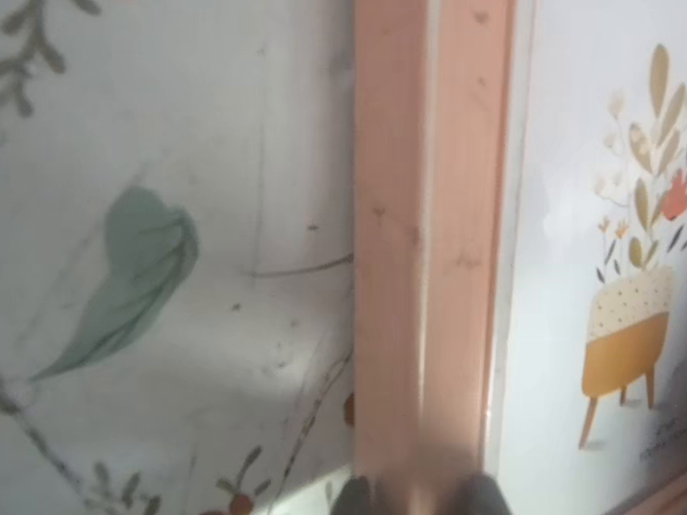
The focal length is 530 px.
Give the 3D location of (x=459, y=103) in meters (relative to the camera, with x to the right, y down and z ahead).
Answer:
(0.017, -0.021, 0.074)

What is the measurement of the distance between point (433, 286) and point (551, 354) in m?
0.046

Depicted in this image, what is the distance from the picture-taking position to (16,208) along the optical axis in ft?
0.255

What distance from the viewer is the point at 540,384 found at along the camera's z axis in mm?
113

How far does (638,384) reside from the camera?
0.422 ft

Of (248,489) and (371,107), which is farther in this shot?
(248,489)

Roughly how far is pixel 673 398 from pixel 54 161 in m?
0.149

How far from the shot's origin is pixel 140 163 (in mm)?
80

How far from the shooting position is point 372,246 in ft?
0.285

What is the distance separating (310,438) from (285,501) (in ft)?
0.041

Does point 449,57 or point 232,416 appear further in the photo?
point 232,416

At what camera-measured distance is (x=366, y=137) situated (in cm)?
8.3

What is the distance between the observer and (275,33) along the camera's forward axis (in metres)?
0.079

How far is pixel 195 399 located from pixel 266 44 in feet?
0.179

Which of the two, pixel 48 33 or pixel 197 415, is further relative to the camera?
pixel 197 415

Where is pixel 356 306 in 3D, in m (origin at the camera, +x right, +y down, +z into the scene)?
(0.003, 0.008, 0.095)

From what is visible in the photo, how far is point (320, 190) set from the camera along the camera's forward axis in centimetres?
9.0

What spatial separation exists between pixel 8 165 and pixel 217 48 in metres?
0.029

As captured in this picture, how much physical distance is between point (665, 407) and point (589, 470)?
30 mm

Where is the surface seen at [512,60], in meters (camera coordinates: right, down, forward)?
(0.025, -0.028, 0.075)

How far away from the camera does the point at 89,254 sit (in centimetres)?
8.2
